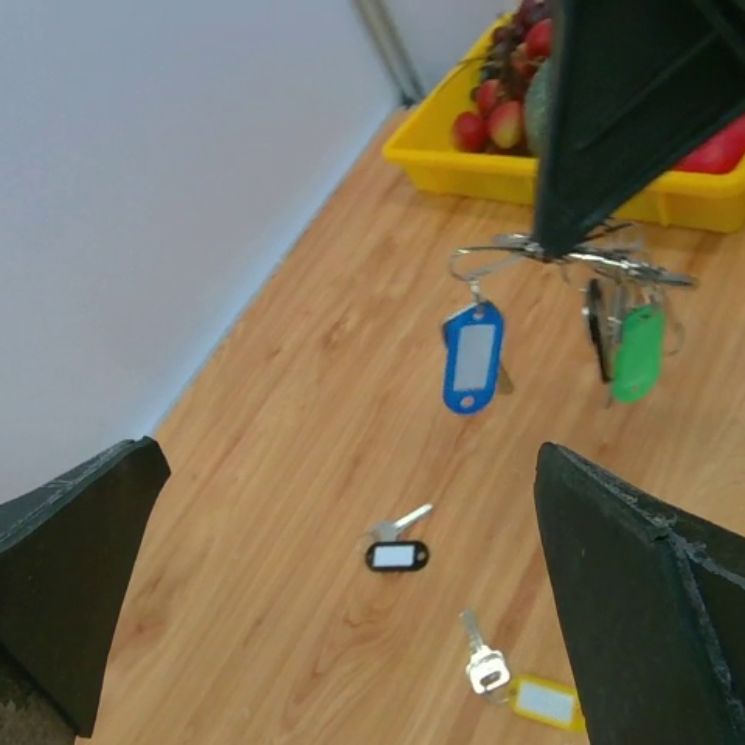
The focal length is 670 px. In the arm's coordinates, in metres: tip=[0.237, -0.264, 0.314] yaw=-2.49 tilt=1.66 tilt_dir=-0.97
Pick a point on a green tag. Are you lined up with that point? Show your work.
Green tag: pixel (637, 365)
Spot straight below the gripper: below the image
Error right in the image ≈ 0.070 m
Error up in the image ≈ 0.099 m
Image right, in the arm's axes = (cos(yaw), sin(yaw)) = (cos(-2.49), sin(-2.49)) = (-0.795, -0.606)
Image up, in the arm's axes = (-sin(yaw), cos(yaw)) = (0.606, -0.795)
Move = error right * image right + error up * image up = 0.070 * (-0.795, -0.606) + 0.099 * (0.606, -0.795) = (0.004, -0.121) m
Goal = tip + move = (0.237, -0.264) + (0.004, -0.121) = (0.241, -0.385) m
Length of the move = sqrt(0.004^2 + (-0.121)^2) = 0.121 m
Lined up (within 0.02 m)? 0.121 >= 0.02, so no
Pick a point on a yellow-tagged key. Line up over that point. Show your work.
Yellow-tagged key: pixel (545, 702)
Spot straight below the gripper: below the image
Error right in the image ≈ -0.033 m
Error up in the image ≈ 0.040 m
Image right, in the arm's axes = (cos(yaw), sin(yaw)) = (cos(-2.49), sin(-2.49)) = (-0.795, -0.606)
Image up, in the arm's axes = (-sin(yaw), cos(yaw)) = (0.606, -0.795)
Move = error right * image right + error up * image up = -0.033 * (-0.795, -0.606) + 0.040 * (0.606, -0.795) = (0.050, -0.012) m
Goal = tip + move = (0.237, -0.264) + (0.050, -0.012) = (0.287, -0.276) m
Length of the move = sqrt(0.050^2 + (-0.012)^2) = 0.051 m
Already lined up (within 0.02 m)? 0.051 >= 0.02, so no
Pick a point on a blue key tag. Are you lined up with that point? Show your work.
Blue key tag: pixel (472, 329)
Spot straight below the gripper: below the image
Error right in the image ≈ 0.019 m
Error up in the image ≈ 0.100 m
Image right, in the arm's axes = (cos(yaw), sin(yaw)) = (cos(-2.49), sin(-2.49)) = (-0.795, -0.606)
Image up, in the arm's axes = (-sin(yaw), cos(yaw)) = (0.606, -0.795)
Move = error right * image right + error up * image up = 0.019 * (-0.795, -0.606) + 0.100 * (0.606, -0.795) = (0.045, -0.091) m
Goal = tip + move = (0.237, -0.264) + (0.045, -0.091) = (0.282, -0.355) m
Length of the move = sqrt(0.045^2 + (-0.091)^2) = 0.102 m
Lined up (within 0.02 m)? 0.102 >= 0.02, so no
